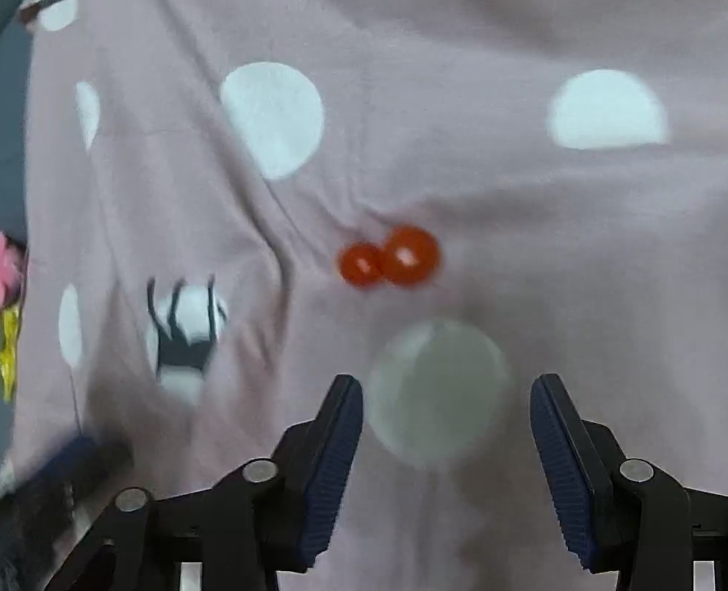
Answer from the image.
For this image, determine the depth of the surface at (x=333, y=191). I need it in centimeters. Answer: 24.9
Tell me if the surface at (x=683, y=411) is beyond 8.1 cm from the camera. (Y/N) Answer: Y.
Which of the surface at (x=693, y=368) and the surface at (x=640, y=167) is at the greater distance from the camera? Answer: surface at (x=640, y=167)
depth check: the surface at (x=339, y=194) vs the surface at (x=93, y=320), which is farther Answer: surface at (x=93, y=320)
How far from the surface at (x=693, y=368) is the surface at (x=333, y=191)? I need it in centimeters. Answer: 20.2
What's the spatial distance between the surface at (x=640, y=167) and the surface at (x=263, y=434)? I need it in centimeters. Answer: 23.3
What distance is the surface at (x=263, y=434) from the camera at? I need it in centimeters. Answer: 22.8
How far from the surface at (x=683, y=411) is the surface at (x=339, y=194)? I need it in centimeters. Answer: 20.3
